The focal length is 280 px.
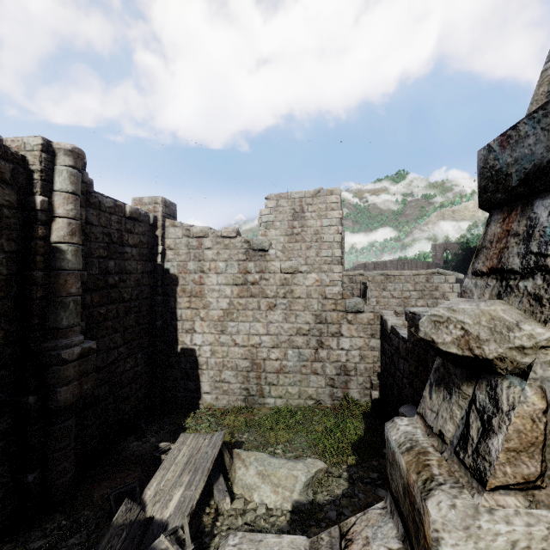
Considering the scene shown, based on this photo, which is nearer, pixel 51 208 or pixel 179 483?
pixel 179 483

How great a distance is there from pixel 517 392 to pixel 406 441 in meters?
0.74

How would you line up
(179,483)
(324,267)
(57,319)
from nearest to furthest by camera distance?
(179,483) → (57,319) → (324,267)

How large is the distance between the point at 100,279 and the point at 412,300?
14303 mm

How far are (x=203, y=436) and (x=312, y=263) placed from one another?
33.8 feet

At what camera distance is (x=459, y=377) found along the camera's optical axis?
64.4 inches

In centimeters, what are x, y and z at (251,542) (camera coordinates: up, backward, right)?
(-191, -196, -17)

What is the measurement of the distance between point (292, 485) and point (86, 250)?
7940 mm

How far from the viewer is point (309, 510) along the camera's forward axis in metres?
5.61

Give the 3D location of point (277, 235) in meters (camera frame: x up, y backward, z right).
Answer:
(2.29, -15.76, 0.12)

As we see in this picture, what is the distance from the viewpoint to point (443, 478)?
1.39 m

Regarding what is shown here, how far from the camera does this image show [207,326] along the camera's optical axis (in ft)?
35.7

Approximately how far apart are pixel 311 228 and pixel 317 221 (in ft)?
1.62

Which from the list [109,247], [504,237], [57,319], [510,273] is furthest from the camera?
[109,247]

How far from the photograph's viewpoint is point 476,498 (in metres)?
1.25

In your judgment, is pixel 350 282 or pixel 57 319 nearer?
pixel 57 319

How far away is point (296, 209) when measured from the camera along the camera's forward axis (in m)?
15.5

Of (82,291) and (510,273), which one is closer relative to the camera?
(510,273)

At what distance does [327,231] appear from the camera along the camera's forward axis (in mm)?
15000

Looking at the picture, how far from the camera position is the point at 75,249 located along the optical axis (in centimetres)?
659

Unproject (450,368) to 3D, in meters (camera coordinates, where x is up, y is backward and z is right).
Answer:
(-0.59, -1.75, 1.12)

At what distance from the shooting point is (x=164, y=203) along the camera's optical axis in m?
11.3

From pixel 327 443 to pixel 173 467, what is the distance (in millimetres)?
3710
